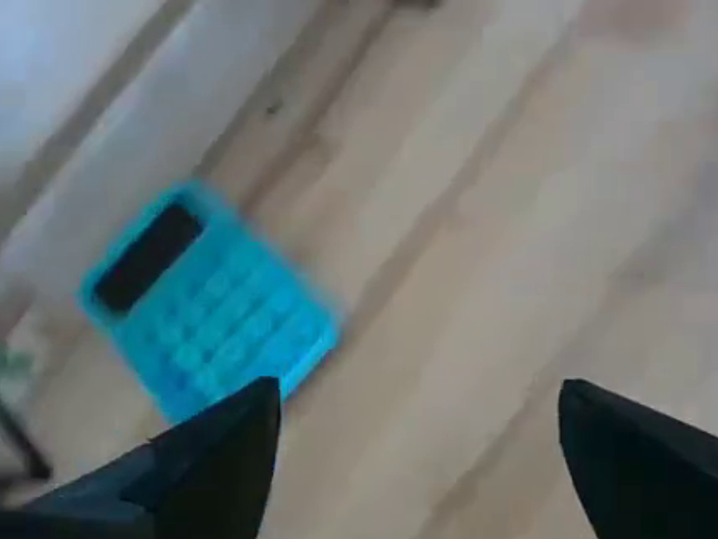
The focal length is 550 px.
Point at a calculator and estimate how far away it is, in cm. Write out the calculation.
Location: (217, 319)
Edges: (140, 379), (271, 248)
Size in the image = sqrt((271 - 140)^2 + (379 - 248)^2) = 185 px
True size: about 11.2 cm
Depth = focal length * true size / size in the image = 550 * 11.2 / 185 = 33.3 cm
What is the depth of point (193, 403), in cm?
31.2
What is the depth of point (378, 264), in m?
0.331
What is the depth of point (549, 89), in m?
0.330
